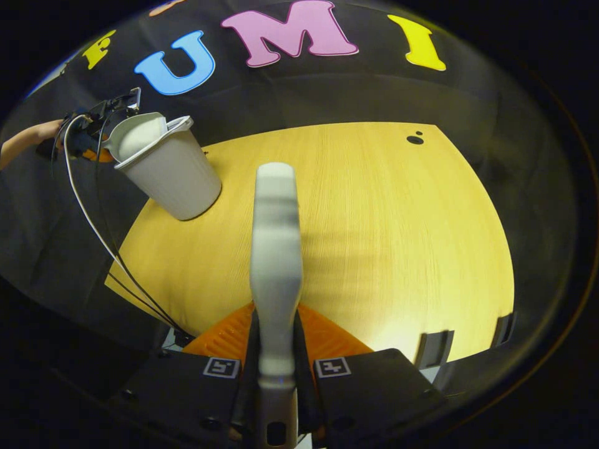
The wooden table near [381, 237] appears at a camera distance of 0.343 m.
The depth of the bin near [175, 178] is 0.366 m.
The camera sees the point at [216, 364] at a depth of 0.060 m.
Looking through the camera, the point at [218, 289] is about 0.342 m away.
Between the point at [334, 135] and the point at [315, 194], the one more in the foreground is the point at [315, 194].
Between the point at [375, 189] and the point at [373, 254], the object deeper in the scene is the point at [375, 189].
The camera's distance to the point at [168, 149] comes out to 0.315 m.
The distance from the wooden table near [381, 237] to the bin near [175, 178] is 0.439 m.
